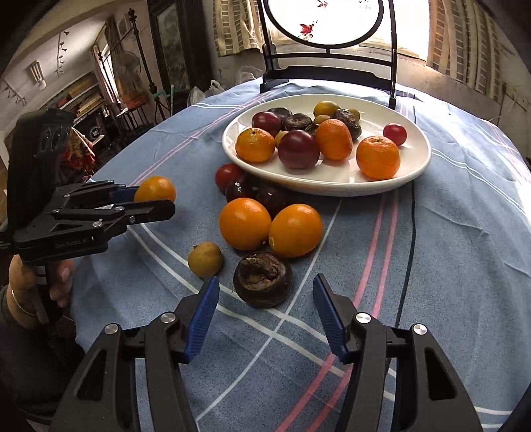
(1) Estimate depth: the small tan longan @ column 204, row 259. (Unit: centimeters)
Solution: 13.7 cm.
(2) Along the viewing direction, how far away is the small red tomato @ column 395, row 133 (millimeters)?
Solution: 196 mm.
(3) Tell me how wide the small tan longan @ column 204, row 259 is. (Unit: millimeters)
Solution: 26 mm.
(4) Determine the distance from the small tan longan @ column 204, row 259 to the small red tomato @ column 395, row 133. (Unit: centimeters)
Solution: 24.9 cm.
